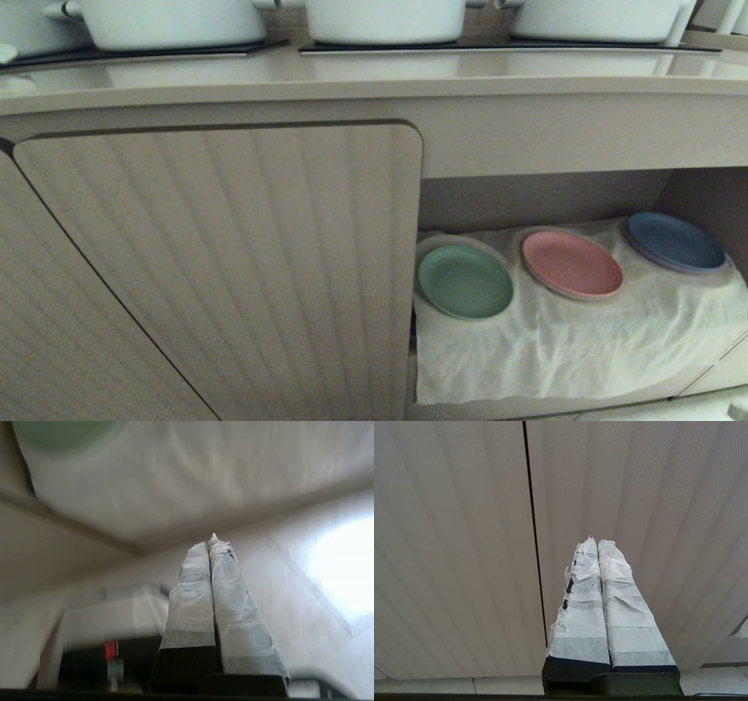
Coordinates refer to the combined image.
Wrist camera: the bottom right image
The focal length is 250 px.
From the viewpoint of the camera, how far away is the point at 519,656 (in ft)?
1.827

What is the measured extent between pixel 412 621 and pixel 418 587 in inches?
3.93

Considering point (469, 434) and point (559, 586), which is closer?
point (469, 434)

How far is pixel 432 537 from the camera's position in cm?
31.9

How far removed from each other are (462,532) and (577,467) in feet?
0.521

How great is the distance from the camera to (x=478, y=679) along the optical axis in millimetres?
700

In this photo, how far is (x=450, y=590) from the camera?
388 mm

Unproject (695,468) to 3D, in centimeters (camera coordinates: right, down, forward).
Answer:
(14.8, -10.2, 26.7)

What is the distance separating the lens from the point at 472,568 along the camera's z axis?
14.12 inches

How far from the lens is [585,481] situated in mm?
274

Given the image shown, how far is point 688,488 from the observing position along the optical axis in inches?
11.19

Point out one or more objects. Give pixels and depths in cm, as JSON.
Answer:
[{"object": "ribbed cabinet door", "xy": [443, 537], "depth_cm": 31.9}]

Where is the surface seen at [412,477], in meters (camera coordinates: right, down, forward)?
(-0.150, -0.085, 0.264)

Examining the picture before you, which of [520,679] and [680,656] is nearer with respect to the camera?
[680,656]

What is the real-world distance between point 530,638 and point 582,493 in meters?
0.328

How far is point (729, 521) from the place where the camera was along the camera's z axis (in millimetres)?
320

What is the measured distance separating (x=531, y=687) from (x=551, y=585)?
429mm

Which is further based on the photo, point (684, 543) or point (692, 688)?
point (692, 688)
